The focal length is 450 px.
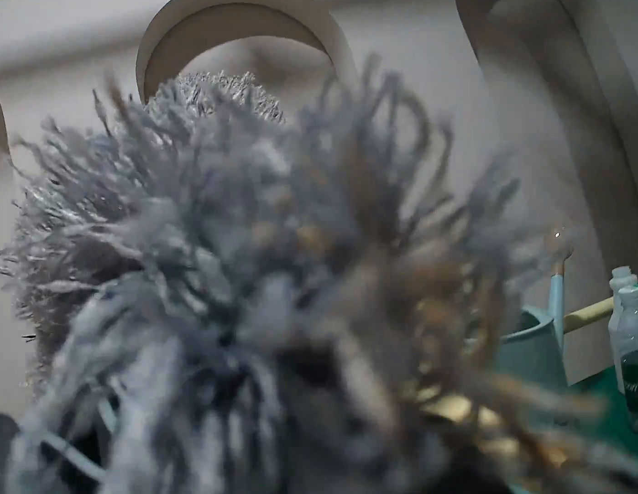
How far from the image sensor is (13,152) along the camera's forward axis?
1.309 m

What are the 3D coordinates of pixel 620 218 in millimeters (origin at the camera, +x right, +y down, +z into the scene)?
(1392, -120, 2088)

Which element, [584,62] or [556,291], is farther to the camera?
[584,62]

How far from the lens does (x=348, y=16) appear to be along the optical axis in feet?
5.425

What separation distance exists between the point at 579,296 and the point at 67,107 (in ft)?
7.202

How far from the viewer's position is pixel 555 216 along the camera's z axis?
78.92 inches

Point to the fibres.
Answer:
(215,241)

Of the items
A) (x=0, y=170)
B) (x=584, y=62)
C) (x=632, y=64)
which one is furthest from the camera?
(x=584, y=62)

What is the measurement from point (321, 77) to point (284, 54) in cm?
18.4

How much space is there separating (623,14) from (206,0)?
194.3cm

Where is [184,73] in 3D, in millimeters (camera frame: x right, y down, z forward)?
(-521, -700, 1680)

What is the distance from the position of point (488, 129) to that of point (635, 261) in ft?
3.354

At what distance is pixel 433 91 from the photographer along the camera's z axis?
5.593 feet

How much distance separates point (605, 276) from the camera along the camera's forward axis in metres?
2.041

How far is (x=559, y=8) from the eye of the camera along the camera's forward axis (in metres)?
2.142

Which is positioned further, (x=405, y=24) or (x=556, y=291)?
(x=405, y=24)

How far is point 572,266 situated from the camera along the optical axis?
2003mm

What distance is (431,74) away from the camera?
1.710m
